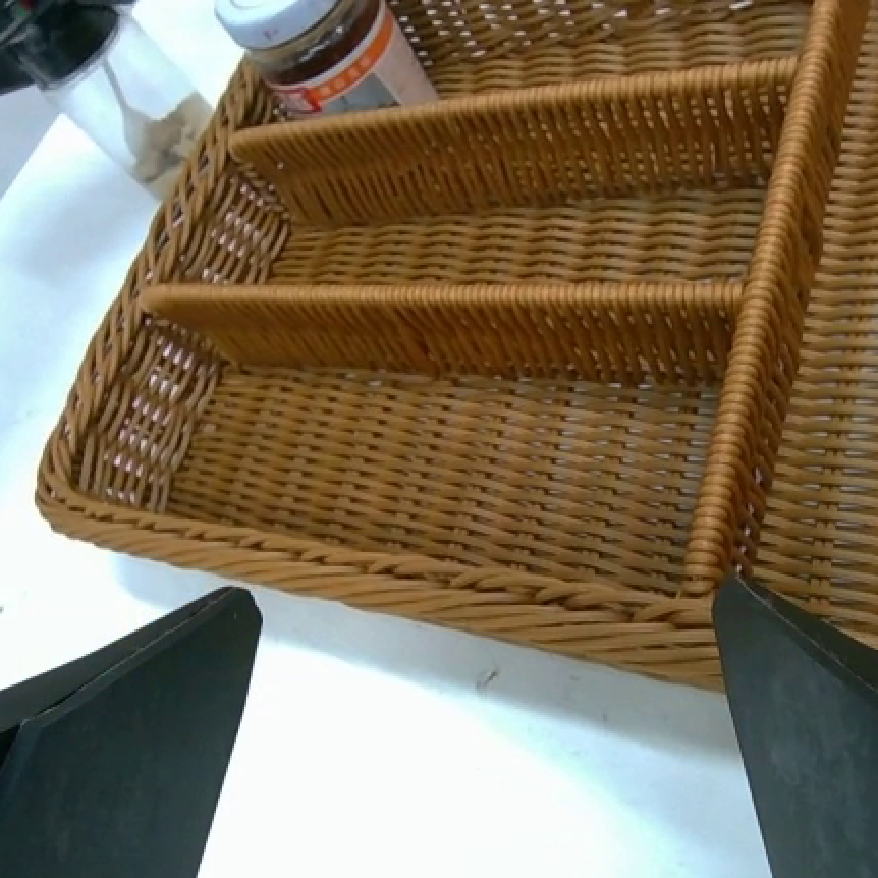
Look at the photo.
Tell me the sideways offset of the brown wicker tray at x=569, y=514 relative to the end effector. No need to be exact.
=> right by 25 millimeters
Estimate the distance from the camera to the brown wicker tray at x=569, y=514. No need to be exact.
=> 273 millimeters
